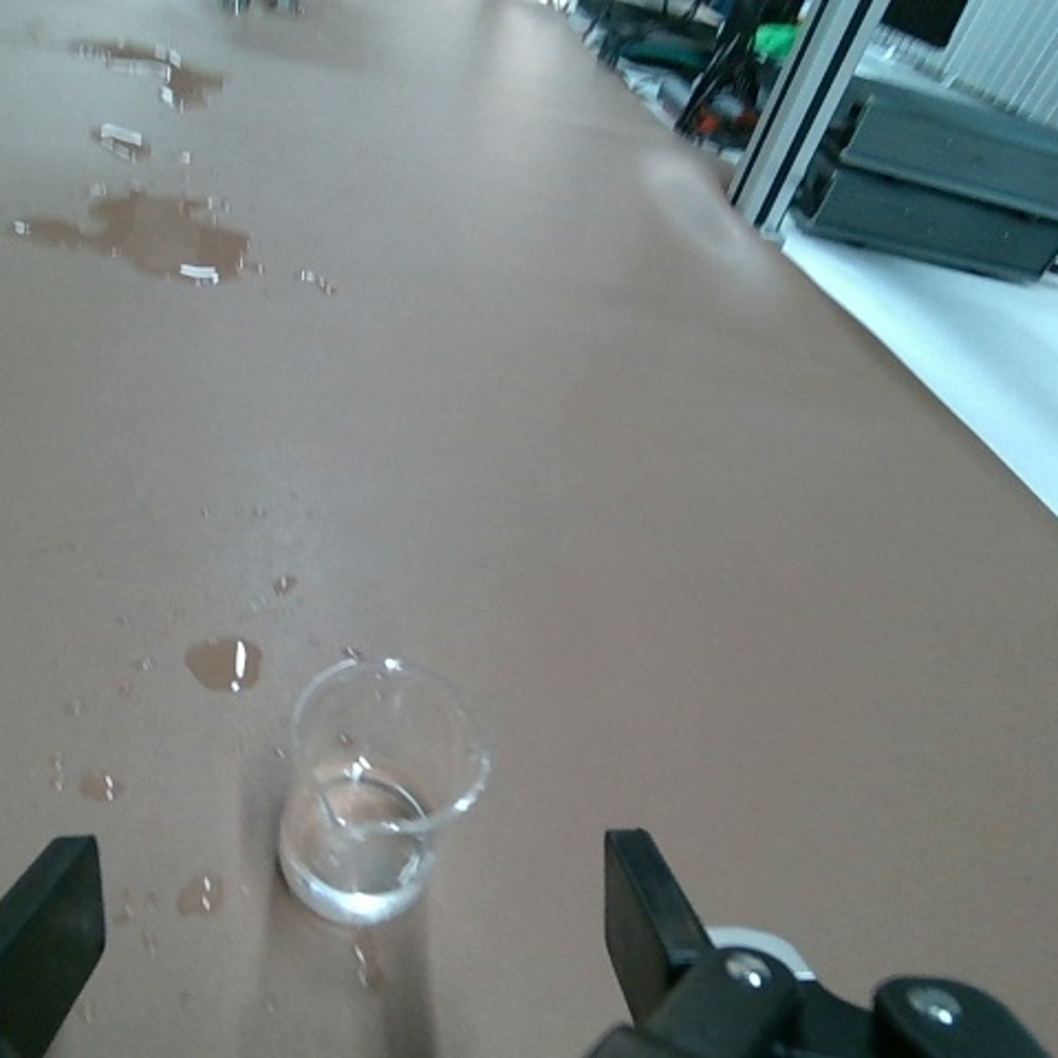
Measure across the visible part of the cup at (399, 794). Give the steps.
True span ≈ 5.7 cm
Edge pixels: (291, 783), (473, 803)
Span in the image = √((473 − 291)² + (803 − 783)²) = 183 px
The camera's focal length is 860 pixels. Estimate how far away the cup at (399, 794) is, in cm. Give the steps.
Depth = focal length × true span ÷ span in the image = 860 × 5.7 ÷ 183 = 26.8 cm
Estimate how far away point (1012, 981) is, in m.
0.261
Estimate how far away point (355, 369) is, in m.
0.444
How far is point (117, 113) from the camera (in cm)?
64.3
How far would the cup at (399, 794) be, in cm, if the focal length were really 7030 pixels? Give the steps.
Depth = focal length × true span ÷ span in the image = 7030 × 5.7 ÷ 183 = 219.0 cm
